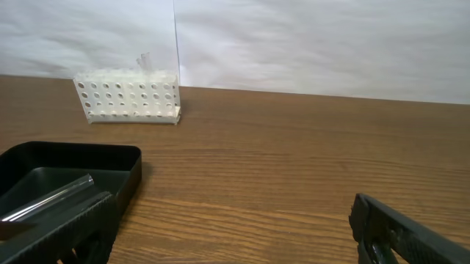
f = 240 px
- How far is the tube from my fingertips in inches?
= 12.6
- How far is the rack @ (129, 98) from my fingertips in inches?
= 16.6
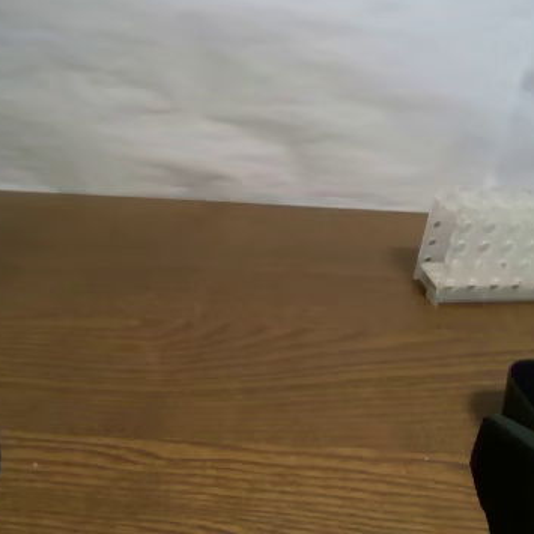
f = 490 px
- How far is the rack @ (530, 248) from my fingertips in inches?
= 17.1
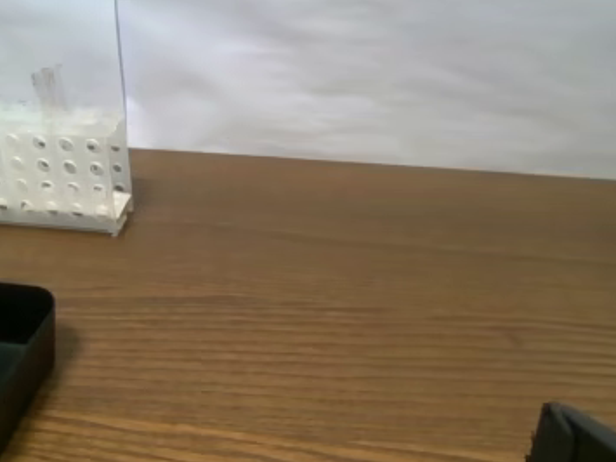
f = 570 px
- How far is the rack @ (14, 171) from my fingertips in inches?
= 16.4
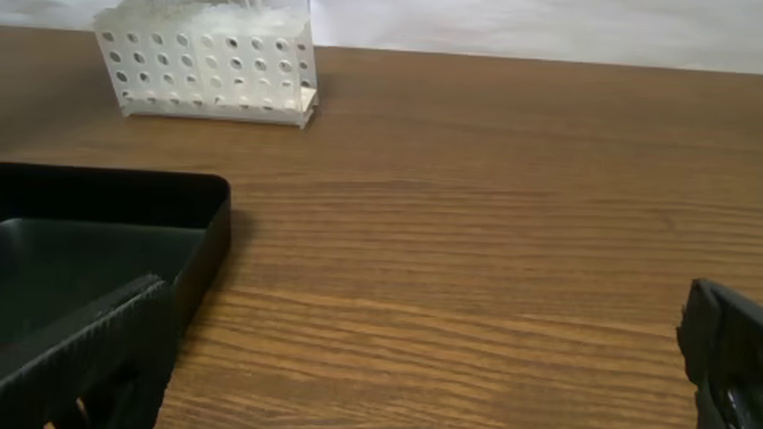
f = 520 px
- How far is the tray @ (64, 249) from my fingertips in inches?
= 13.5
